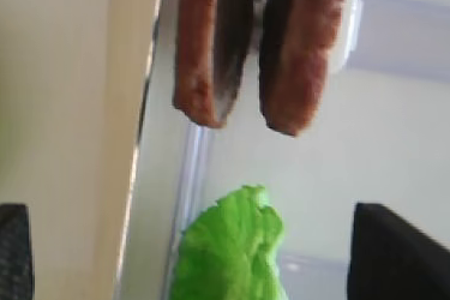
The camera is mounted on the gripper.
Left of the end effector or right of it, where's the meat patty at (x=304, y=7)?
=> Hmm, right.
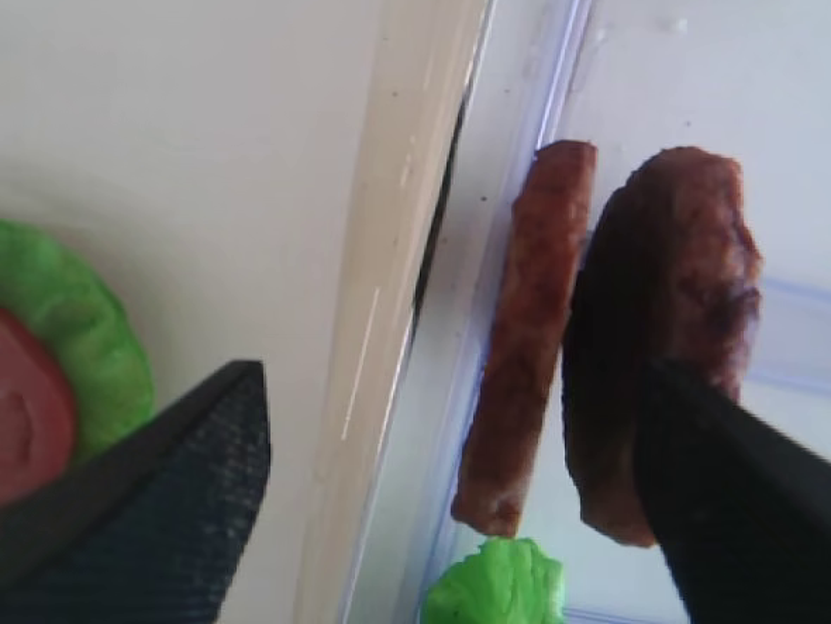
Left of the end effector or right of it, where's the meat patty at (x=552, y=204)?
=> Hmm, right.
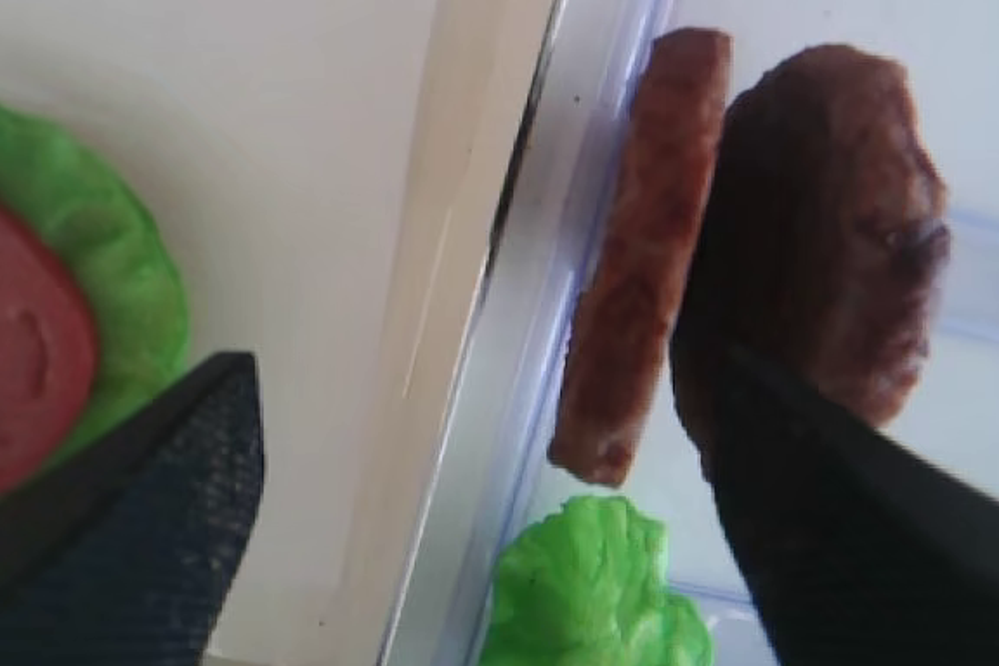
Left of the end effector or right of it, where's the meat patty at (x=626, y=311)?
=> Hmm, right.
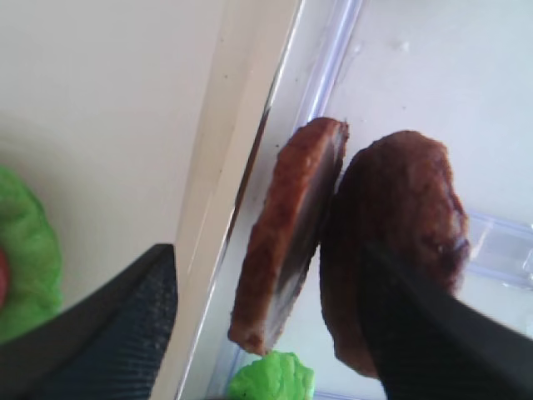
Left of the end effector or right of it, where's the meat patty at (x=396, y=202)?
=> Hmm, right.
